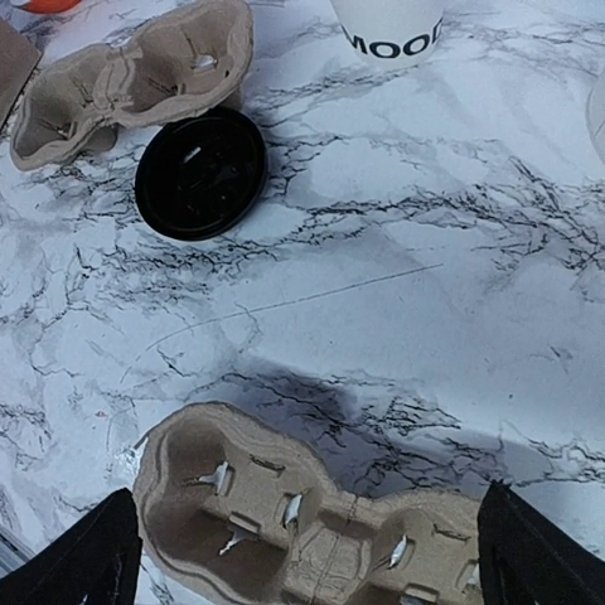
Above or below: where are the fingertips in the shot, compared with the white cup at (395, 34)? below
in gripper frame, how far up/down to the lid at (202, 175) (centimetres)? 4.1 up
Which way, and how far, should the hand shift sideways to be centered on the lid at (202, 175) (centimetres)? 6.7 to the left
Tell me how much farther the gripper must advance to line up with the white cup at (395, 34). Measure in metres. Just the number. 0.205
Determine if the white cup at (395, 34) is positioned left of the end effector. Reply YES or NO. NO
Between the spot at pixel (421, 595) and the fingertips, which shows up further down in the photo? the spot at pixel (421, 595)
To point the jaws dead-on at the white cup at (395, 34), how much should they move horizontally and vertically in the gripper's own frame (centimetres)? 5.3 to the right / 13.1 up
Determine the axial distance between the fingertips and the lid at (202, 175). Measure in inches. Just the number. 8.6
